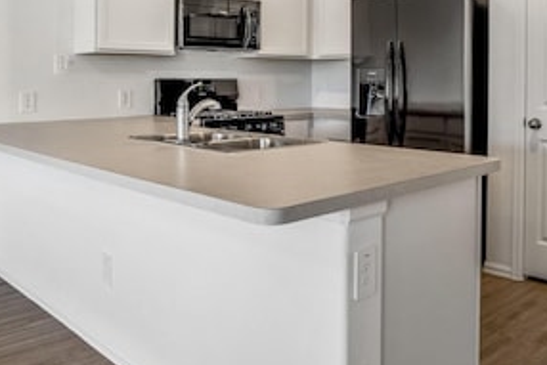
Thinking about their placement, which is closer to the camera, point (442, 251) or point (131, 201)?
point (442, 251)

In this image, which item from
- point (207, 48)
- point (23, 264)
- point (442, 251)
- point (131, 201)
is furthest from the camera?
point (207, 48)

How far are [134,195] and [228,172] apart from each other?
628 millimetres

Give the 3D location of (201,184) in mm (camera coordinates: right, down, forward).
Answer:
(-187, -1, 1667)

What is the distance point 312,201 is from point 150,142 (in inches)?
56.1

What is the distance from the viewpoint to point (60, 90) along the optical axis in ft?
13.0

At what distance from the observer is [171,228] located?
2.19 m

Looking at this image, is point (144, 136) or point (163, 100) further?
point (163, 100)

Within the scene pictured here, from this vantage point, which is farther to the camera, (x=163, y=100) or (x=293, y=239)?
(x=163, y=100)

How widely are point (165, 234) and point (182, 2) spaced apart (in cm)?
230

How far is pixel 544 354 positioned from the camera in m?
2.56

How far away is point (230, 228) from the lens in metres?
1.93

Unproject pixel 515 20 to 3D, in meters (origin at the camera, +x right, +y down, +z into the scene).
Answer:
(1.34, -0.90, 3.24)

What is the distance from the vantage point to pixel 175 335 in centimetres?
226

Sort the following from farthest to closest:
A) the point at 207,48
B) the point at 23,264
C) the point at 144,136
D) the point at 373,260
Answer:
the point at 207,48, the point at 23,264, the point at 144,136, the point at 373,260

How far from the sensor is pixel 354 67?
4.04 meters

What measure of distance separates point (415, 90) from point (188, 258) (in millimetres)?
2058

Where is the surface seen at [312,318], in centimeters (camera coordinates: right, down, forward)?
(11, 35, 171)

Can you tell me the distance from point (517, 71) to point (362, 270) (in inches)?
85.1

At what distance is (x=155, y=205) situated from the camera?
2.24 meters

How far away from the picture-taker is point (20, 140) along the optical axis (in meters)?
2.81

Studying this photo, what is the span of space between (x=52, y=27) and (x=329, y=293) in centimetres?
296

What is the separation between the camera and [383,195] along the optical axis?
5.25ft
